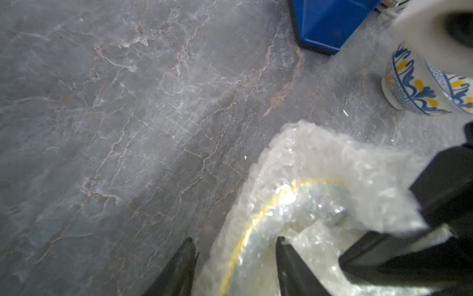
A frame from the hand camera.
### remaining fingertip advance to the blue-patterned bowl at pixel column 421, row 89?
13.1 cm

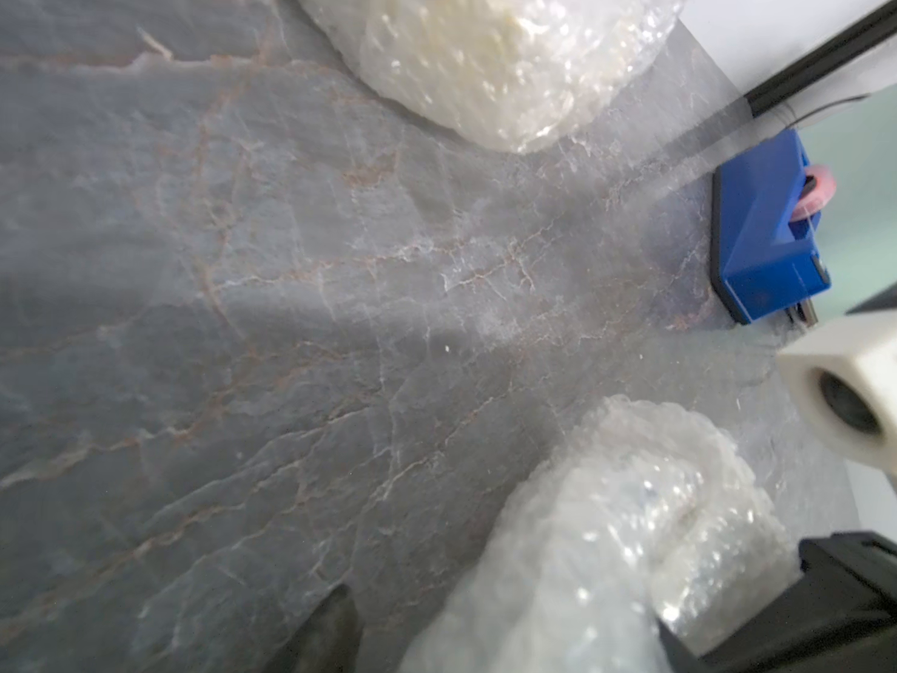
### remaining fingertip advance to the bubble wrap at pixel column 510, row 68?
5.4 cm

